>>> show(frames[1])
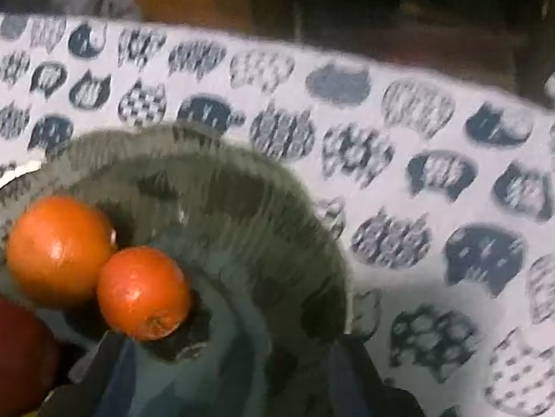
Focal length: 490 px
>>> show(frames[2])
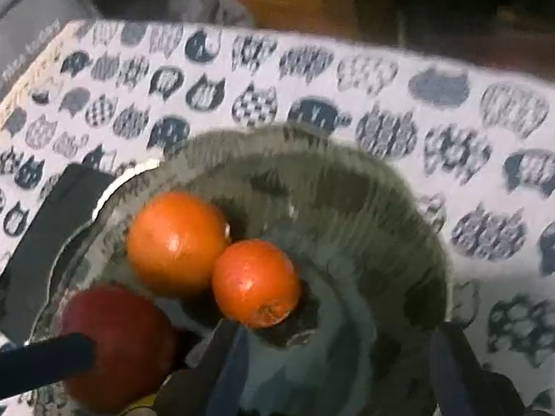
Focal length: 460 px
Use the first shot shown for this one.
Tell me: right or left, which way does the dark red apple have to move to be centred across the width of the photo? right
